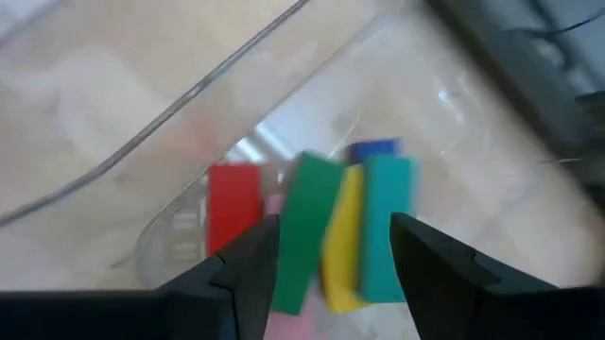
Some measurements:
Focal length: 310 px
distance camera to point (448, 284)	0.07 m
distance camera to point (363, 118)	0.19 m
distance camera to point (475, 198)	0.20 m
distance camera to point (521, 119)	0.21 m
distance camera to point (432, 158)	0.19 m
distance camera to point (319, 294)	0.18 m
